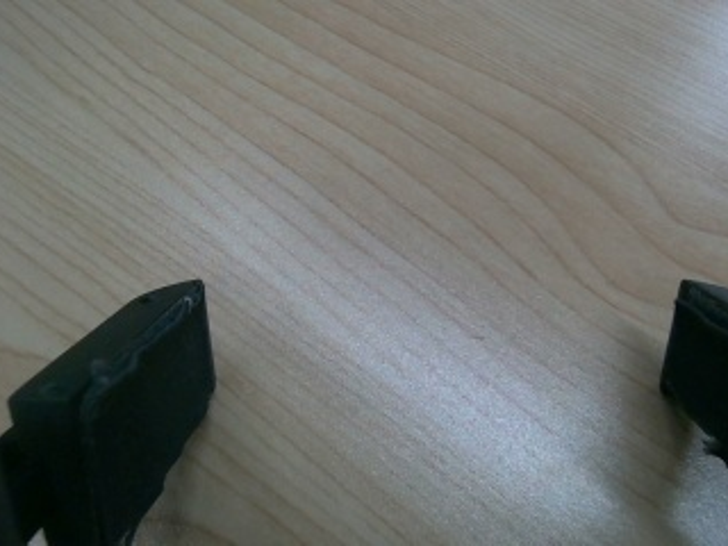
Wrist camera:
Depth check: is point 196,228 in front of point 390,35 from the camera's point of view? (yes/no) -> Yes
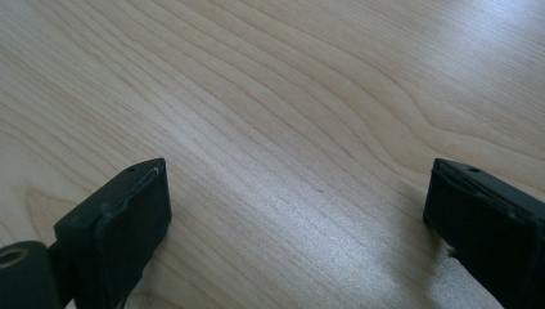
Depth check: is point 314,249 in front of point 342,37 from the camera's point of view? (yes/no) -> Yes
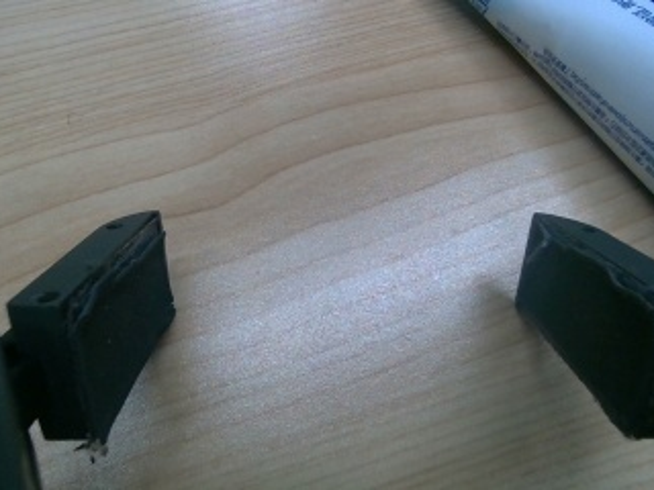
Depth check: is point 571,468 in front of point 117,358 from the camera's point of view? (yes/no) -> No
